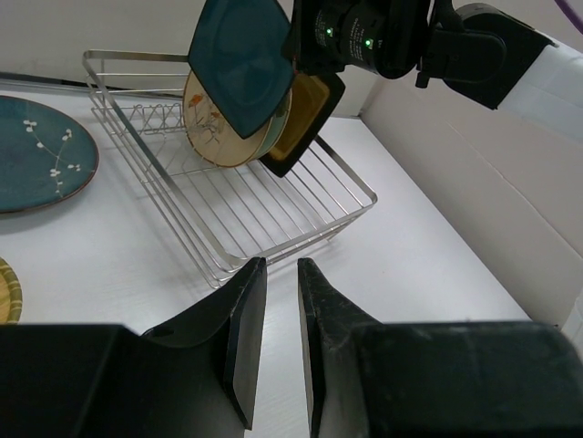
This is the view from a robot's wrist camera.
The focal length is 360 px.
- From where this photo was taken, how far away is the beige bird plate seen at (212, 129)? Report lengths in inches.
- 23.1 in.
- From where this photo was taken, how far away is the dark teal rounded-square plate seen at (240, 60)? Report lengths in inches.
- 19.1 in.
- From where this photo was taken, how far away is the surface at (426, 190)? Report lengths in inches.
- 37.4 in.
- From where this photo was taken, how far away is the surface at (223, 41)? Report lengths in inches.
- 19.3 in.
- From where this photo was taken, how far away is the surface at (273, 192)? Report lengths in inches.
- 25.6 in.
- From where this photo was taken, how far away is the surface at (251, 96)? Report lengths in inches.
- 19.4 in.
